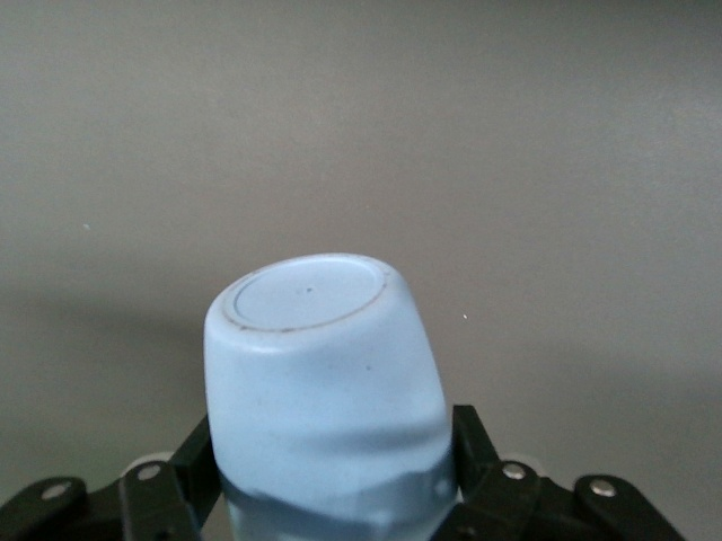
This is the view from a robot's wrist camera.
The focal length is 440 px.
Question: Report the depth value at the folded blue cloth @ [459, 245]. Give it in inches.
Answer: Not in this picture.

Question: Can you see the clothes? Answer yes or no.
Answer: No.

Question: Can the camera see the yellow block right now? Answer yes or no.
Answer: No.

